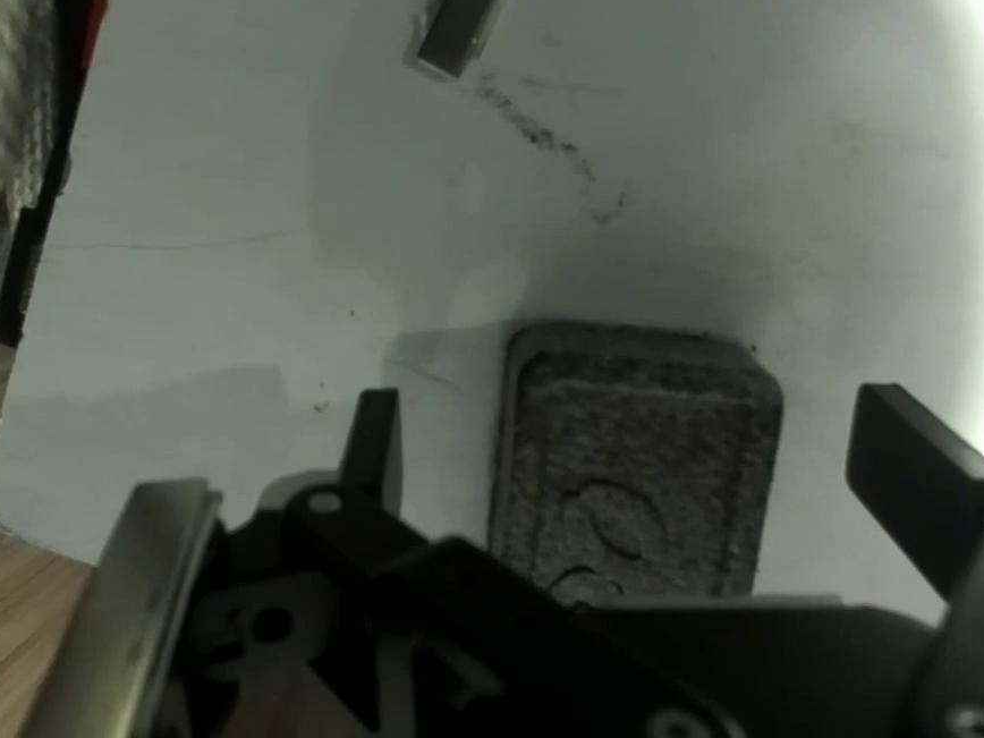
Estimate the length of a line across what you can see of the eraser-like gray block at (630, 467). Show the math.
Physical size ~ 5.3 cm
Endpoints: (501, 454), (770, 483)
Size in the image = sqrt((770 - 501)**2 + (483 - 454)**2) = 271 px
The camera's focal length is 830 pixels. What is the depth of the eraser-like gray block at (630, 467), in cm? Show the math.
Depth = focal length * physical size / size in the image = 830 * 5.3 / 271 = 16.2 cm
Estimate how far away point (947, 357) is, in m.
0.178
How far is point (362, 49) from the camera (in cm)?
17.3
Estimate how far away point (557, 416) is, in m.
0.161
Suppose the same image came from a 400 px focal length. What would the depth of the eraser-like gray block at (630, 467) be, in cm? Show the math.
Depth = focal length * physical size / size in the image = 400 * 5.3 / 271 = 7.8 cm
